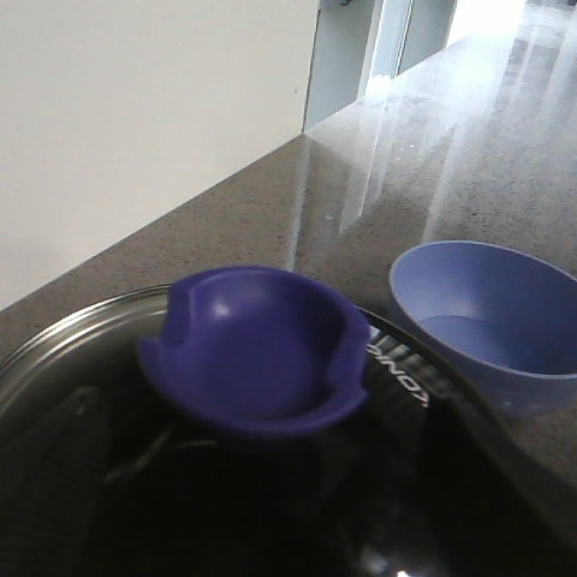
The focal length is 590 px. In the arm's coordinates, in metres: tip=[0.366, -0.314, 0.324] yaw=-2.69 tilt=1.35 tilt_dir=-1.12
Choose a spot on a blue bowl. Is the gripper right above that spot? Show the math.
Blue bowl: pixel (523, 329)
Spot straight below the gripper: below the picture
Error right in the picture ≈ 0.210 m
Error up in the picture ≈ 0.276 m
Picture right, in the arm's axes = (cos(yaw), sin(yaw)) = (cos(-2.69), sin(-2.69)) = (-0.900, -0.436)
Picture up, in the arm's axes = (-sin(yaw), cos(yaw)) = (0.436, -0.900)
Move = error right × picture right + error up × picture up = 0.210 × (-0.900, -0.436) + 0.276 × (0.436, -0.900) = (-0.069, -0.340) m
New position = tip + move = (0.366, -0.314) + (-0.069, -0.340) = (0.297, -0.654) m
Distance to move = √((-0.069)² + (-0.340)²) = 0.347 m
Lined up (within 0.02 m)? 0.347 ≥ 0.02, so no
